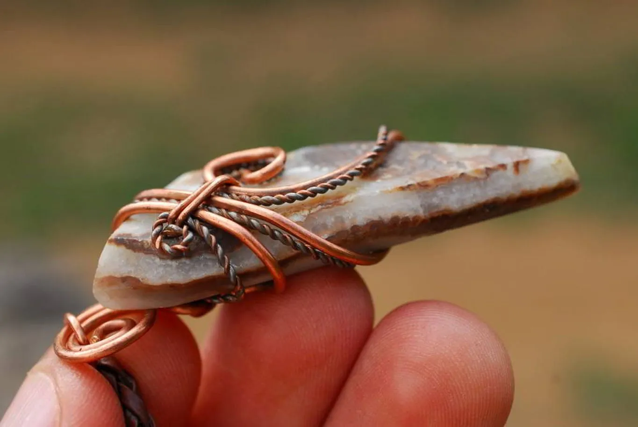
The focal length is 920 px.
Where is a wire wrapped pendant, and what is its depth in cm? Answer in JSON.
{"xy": [261, 225], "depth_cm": 9.2}
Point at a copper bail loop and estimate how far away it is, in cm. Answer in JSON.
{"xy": [101, 333], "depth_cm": 9.7}
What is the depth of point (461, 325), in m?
0.093
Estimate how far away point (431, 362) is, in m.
0.092
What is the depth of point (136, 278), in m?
0.092
